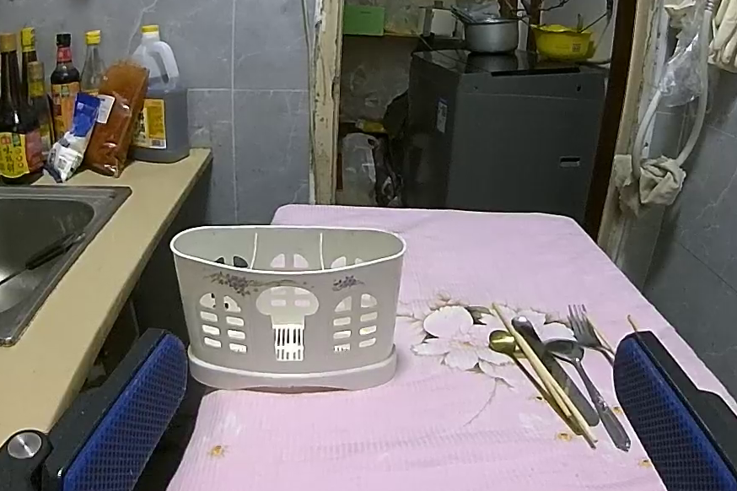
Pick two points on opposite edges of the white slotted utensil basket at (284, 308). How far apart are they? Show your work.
Actual size ≈ 13.8 cm
Edges: (286, 388), (287, 226)
Size in pixels = √((287 − 286)² + (388 − 226)²) = 162 px
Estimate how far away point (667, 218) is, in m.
1.16
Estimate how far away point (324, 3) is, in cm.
93.4
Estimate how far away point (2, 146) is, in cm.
69.3
